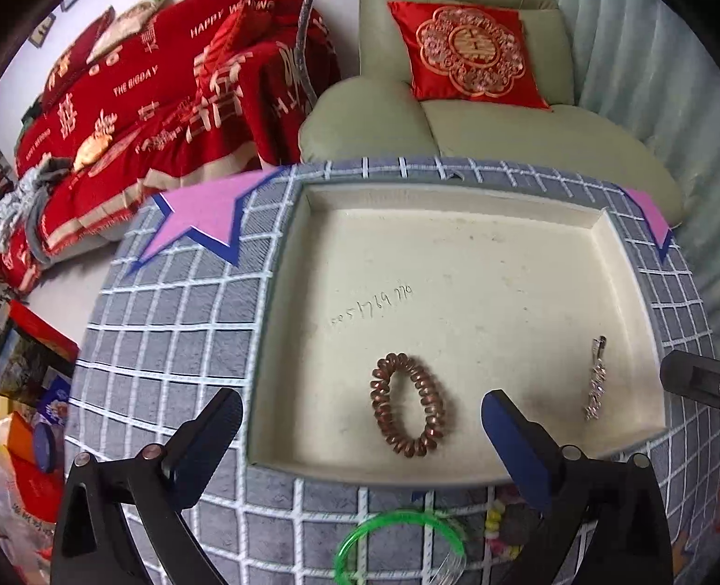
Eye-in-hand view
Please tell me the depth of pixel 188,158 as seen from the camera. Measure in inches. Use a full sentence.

Pixel 188,158 lies at roughly 23.7 in from the camera.

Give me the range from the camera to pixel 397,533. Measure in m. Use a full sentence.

In this image, the depth of pixel 397,533 is roughly 0.123 m.

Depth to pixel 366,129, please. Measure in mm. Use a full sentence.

The camera is separated from pixel 366,129 by 442 mm.

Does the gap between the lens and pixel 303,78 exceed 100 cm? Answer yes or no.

no

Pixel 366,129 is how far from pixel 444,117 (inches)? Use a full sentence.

Going straight from pixel 444,117 to pixel 366,129 covers 9.6 in.

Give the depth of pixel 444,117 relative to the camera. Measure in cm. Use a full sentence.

The camera sees pixel 444,117 at a depth of 55.3 cm.

